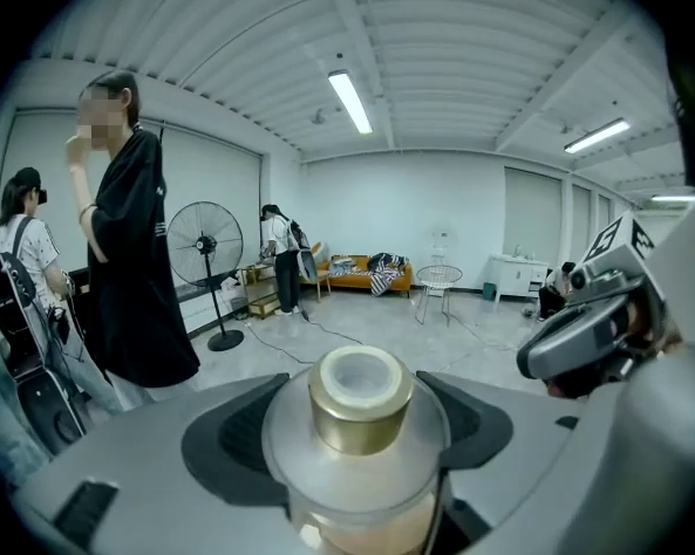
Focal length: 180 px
(1) What's the z-distance of the spot at pixel (322, 353) from the camera (feet)?
Solution: 5.1
(2) Given the spot at pixel (485, 185) and the spot at pixel (339, 163), return the one closer to the camera.
Solution: spot at pixel (485, 185)
(3) From where this photo was taken, how far away is the spot at pixel (308, 136) (feet)?
Solution: 9.1
(4) what's the real distance the spot at pixel (468, 183) to the spot at pixel (280, 152)
[feet]
Solution: 11.6
(5) How far into the scene is the spot at pixel (395, 292), counting from the camera (feet)?
Solution: 10.7
(6) What's the depth to the spot at pixel (468, 183) (feet)?
Solution: 8.8
(7) Estimate the distance from the camera to the spot at pixel (280, 152). [feet]
Solution: 9.4
